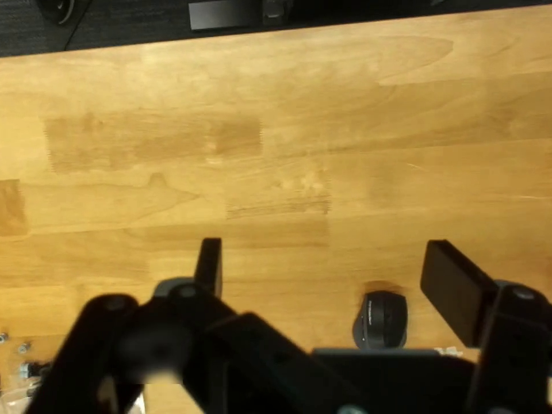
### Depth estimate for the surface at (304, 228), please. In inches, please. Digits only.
22.0

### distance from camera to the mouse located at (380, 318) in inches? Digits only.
22.8

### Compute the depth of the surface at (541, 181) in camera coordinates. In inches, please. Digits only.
21.9

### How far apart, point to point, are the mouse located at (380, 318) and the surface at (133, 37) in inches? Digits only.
45.4

